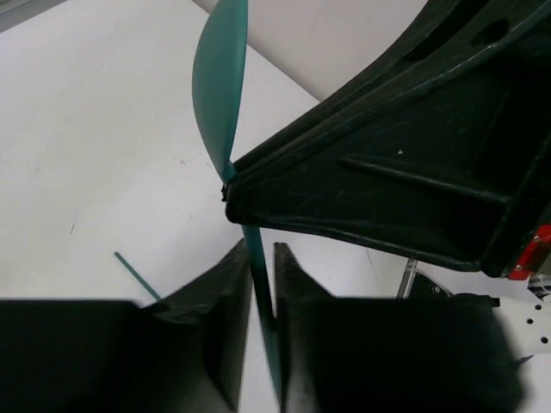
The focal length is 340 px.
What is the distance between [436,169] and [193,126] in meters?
0.471

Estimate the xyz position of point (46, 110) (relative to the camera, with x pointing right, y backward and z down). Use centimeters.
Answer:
(-30.2, -44.0, -13.0)

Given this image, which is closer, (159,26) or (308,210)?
(308,210)

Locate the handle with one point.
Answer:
(263, 292)

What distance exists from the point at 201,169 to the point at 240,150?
76 millimetres

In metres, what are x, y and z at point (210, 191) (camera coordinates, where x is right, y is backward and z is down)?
(-0.094, -0.491, -0.026)

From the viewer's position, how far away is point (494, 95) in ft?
0.305

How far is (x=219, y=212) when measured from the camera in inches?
19.10

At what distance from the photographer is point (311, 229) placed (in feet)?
0.343

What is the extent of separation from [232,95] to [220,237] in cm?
39.1

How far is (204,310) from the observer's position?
0.072 meters

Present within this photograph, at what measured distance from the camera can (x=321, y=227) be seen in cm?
10.5

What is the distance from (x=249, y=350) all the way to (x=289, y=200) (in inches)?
14.92

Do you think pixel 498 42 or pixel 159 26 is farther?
pixel 159 26

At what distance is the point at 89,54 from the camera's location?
0.496 metres

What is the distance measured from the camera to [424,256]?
4.15 inches

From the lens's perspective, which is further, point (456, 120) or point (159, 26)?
point (159, 26)

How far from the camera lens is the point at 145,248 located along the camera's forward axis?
0.425 m
